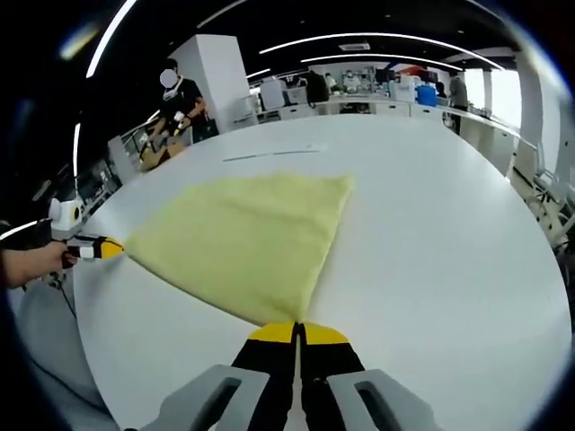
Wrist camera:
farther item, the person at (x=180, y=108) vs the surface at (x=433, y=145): the person at (x=180, y=108)
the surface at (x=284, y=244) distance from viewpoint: 0.175 meters
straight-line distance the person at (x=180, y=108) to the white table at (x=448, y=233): 1.727 meters
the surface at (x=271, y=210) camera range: 0.220 meters
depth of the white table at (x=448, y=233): 0.148 meters
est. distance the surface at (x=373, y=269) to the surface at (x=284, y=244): 0.082 meters
